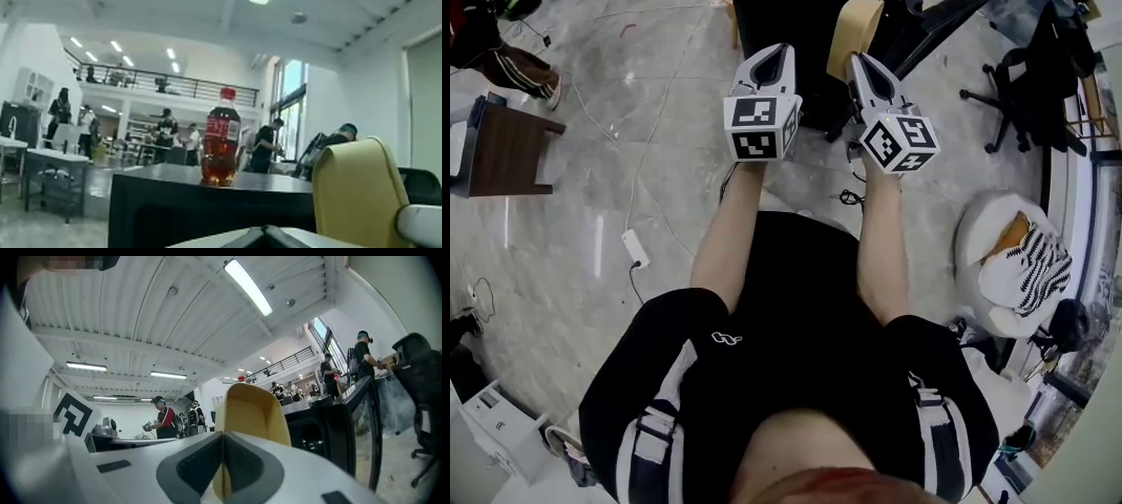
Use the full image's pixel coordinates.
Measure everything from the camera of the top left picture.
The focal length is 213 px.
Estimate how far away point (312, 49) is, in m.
3.009
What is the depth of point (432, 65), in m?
1.894
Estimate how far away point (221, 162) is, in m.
0.333
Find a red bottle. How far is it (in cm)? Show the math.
Position in the image: (219, 146)
Endpoints: (203, 136), (240, 136)
Size in pixels = 240 − 203 = 37 px
True size ≈ 6.0 cm
Distance = focal length × true size ÷ size in pixels = 213 × 6.0 ÷ 37 = 34.5 cm
